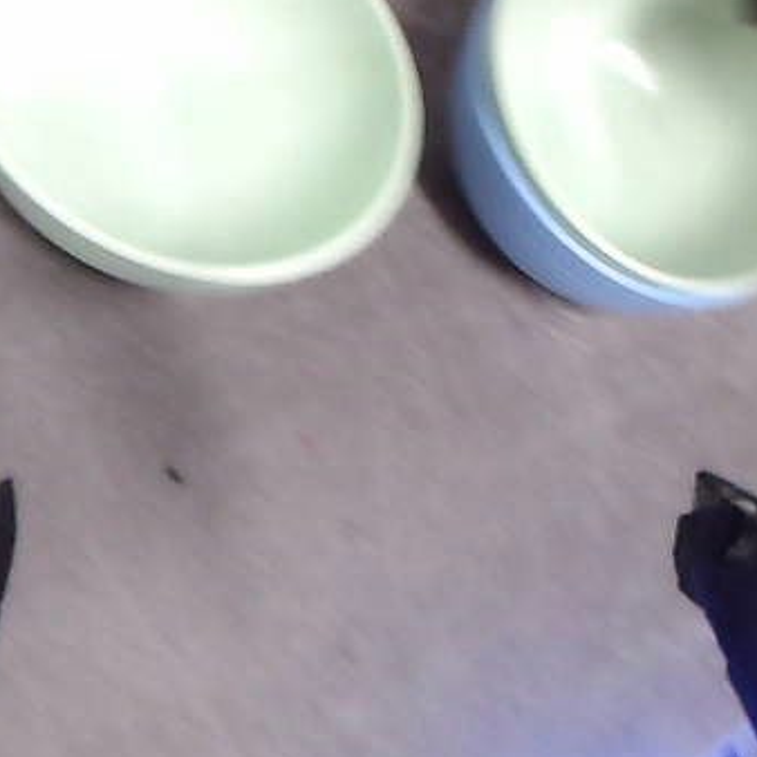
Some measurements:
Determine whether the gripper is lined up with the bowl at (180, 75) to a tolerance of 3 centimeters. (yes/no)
no
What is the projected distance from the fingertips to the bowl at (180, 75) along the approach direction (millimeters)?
237 millimeters.
